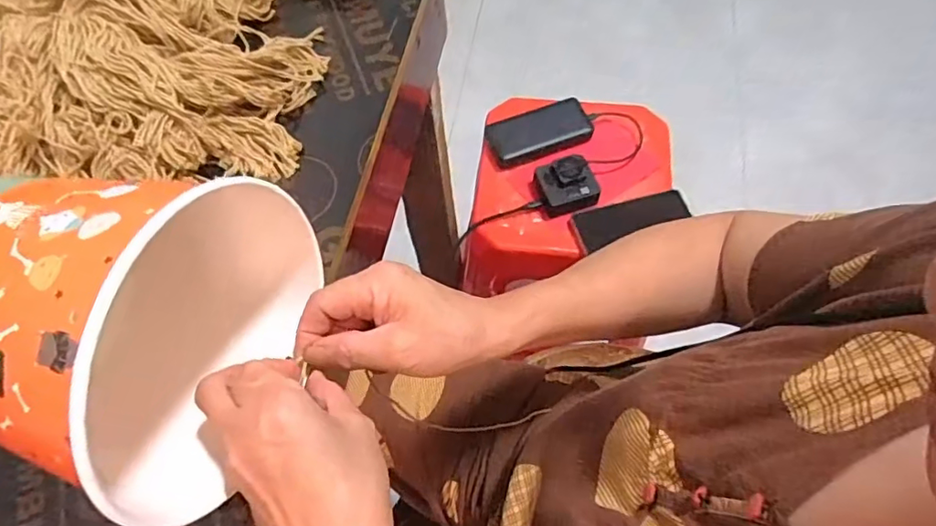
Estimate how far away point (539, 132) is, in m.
0.82
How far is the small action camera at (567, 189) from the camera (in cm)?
79.0
